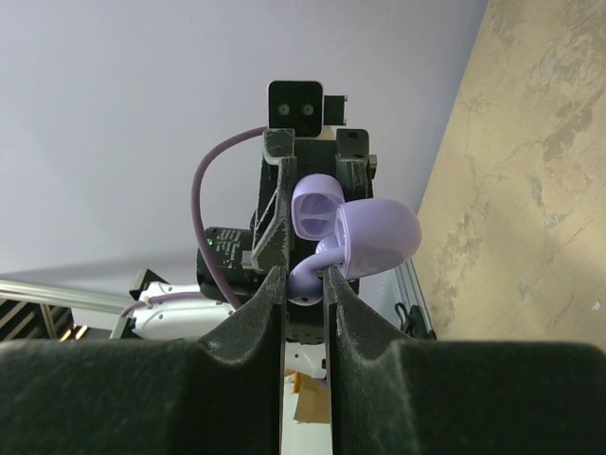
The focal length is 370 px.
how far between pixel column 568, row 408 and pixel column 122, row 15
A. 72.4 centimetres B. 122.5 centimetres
A. 72.4 centimetres

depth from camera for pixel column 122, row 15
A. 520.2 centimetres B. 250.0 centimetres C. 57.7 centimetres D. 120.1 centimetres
C. 57.7 centimetres

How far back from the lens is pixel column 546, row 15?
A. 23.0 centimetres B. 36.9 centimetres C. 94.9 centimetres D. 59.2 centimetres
B. 36.9 centimetres

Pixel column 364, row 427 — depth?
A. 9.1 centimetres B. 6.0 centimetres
B. 6.0 centimetres

